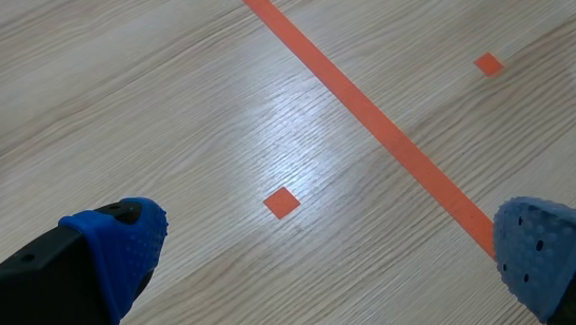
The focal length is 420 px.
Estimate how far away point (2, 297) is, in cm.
6.3
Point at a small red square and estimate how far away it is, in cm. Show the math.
Pixel: (280, 202)
Edges: (271, 212), (291, 194)
Size in pixels = sqrt((291 - 271)**2 + (212 - 194)**2) = 27 px
True size ~ 2.0 cm
Depth = focal length * true size / size in pixels = 420 * 2.0 / 27 = 31.1 cm
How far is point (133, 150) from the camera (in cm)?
33.3
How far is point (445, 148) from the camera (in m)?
0.322
